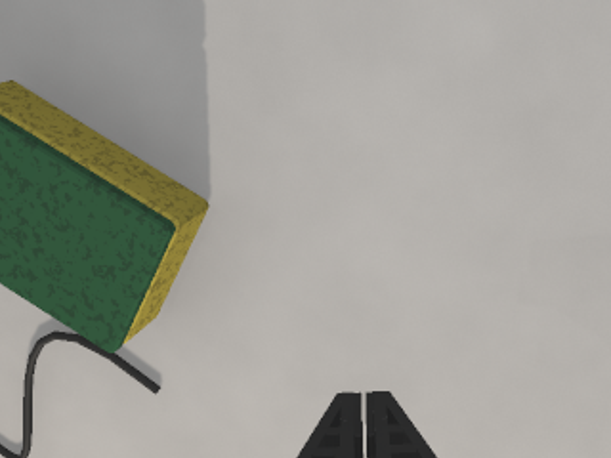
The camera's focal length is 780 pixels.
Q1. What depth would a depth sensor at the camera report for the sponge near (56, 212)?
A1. 29.1 cm

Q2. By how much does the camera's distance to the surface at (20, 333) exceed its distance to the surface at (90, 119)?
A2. 5.0 cm

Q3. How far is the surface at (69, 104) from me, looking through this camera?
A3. 31.3 cm

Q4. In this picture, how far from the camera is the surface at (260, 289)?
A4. 31.2 cm

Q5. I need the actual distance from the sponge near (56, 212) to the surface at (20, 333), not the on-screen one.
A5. 9.5 cm

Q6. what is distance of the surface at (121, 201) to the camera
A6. 28.0 cm

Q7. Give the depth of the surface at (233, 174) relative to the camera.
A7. 29.9 cm

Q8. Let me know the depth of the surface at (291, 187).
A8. 29.2 cm

